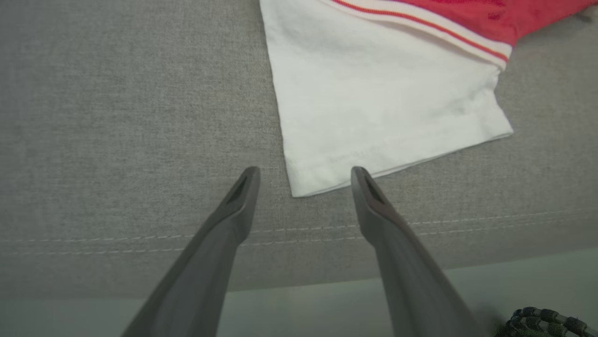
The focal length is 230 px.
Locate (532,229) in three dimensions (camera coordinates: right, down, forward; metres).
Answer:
(0.150, 0.044, 0.139)

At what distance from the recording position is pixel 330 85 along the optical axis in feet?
0.423

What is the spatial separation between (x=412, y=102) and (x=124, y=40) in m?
0.167

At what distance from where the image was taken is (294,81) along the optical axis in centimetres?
12.6

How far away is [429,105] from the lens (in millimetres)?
134

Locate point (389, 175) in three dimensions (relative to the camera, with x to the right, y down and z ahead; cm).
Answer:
(5.1, 0.8, 12.8)

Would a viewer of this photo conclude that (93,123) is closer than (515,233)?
Yes

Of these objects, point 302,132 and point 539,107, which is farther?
point 539,107

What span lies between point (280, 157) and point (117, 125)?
0.084 metres

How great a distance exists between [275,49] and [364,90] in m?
0.056

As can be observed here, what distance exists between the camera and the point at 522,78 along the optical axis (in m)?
0.147

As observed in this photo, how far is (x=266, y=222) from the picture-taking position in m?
0.123

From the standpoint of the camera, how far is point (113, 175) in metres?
0.111

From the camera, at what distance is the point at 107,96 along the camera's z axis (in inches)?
4.52

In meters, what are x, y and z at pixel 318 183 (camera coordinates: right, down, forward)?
(0.011, 0.012, 0.121)

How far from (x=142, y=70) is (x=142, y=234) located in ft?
0.285

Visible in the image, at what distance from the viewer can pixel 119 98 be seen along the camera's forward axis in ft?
0.378

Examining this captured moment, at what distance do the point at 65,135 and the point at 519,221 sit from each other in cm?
26.3

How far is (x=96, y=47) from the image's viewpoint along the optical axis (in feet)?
0.392

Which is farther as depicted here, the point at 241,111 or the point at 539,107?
the point at 539,107

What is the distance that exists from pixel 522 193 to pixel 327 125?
0.437ft
